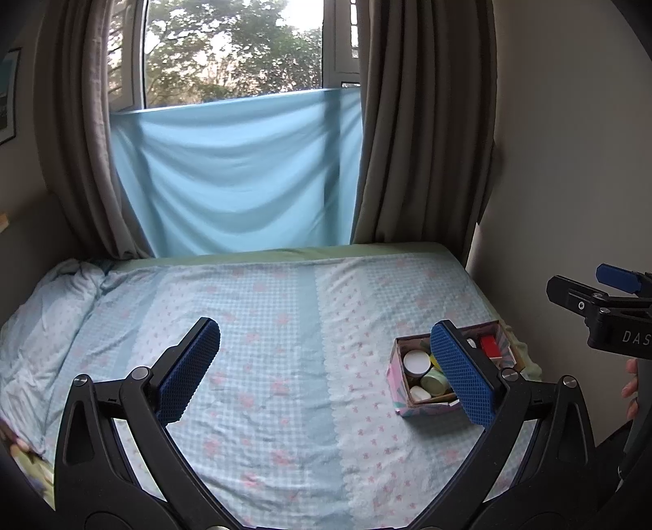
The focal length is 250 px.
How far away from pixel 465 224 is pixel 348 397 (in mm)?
883

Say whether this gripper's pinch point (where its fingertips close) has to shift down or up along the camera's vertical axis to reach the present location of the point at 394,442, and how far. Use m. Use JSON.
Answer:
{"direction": "down", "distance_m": 0.383}

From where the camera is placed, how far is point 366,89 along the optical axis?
76.8cm

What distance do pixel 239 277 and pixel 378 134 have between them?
71.4 centimetres

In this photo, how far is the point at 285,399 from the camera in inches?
20.13

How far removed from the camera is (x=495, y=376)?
6.5cm

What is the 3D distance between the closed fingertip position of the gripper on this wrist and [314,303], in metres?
0.654

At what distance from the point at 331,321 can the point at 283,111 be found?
32.72 inches

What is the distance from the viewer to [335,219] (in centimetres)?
121.3

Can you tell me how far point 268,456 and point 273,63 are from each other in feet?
4.319

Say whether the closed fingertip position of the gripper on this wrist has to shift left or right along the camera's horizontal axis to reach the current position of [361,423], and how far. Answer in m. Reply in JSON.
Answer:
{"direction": "right", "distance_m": 0.078}

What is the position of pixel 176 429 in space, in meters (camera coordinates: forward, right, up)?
(0.399, -0.354, -0.426)

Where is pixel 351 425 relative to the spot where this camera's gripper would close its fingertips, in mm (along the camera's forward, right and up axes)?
(328, 55, -357)

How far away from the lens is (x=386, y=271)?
88.2 centimetres

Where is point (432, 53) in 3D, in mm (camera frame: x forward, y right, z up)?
(641, 382, 709)

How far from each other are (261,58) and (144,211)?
92.8 centimetres

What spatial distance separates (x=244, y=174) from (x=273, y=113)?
0.975 ft

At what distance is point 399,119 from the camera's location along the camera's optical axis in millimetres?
788

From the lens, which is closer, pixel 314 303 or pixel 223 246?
pixel 314 303

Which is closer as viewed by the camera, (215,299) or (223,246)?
(215,299)

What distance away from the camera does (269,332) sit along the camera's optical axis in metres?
0.675

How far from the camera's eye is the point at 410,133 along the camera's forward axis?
2.690ft

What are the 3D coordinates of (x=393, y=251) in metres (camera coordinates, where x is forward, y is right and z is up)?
(0.988, 0.269, -0.007)

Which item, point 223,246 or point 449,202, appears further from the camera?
point 223,246

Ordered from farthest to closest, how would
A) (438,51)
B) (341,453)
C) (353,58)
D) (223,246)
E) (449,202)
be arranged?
(223,246) → (449,202) → (353,58) → (438,51) → (341,453)

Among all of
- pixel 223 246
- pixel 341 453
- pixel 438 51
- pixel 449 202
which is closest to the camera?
pixel 341 453

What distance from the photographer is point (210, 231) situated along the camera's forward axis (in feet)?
3.805
